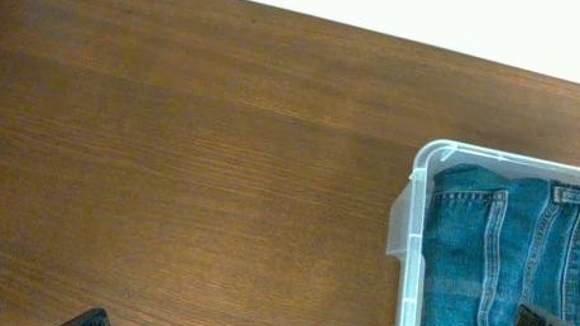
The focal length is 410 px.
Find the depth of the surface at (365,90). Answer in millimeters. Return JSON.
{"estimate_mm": 520}
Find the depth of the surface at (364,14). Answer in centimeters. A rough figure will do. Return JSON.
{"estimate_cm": 53}
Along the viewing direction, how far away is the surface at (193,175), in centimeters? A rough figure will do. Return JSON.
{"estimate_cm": 47}
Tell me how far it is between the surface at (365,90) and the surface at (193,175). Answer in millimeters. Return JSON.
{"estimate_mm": 235}
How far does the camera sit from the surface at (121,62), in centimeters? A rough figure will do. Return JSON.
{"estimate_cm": 51}
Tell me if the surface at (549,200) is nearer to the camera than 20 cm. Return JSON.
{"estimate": false}
